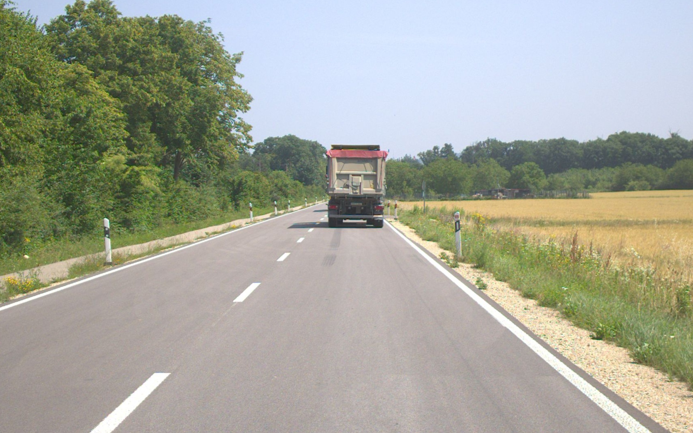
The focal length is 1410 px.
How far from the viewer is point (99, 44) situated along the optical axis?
3131 inches

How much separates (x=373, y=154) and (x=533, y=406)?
50.8m

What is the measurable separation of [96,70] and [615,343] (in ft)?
197

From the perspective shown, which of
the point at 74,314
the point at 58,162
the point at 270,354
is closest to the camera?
the point at 270,354

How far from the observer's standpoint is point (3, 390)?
11270mm

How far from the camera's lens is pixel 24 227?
40.0m

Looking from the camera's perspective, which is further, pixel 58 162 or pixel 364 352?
pixel 58 162

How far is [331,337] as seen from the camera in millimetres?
15063

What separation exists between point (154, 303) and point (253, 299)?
1.40 m

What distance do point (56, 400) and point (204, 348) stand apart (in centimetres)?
335

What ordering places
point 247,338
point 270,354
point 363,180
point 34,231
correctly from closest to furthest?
point 270,354, point 247,338, point 34,231, point 363,180

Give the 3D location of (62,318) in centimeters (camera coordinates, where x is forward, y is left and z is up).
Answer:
(1794, 361, -130)

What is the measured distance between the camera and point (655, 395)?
11.4 meters

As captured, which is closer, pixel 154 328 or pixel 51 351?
pixel 51 351

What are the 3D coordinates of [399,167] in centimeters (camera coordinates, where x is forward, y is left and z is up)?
(6085, -230, 210)

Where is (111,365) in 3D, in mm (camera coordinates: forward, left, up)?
(12707, 2115, -1338)

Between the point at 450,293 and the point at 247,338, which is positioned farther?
the point at 450,293

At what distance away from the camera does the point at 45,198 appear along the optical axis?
41.0 m

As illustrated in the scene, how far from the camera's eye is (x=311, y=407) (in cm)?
1017

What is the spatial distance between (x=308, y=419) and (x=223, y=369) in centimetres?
286

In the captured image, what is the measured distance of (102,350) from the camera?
1399 centimetres

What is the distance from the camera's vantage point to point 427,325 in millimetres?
16575

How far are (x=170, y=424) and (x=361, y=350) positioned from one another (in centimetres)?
480
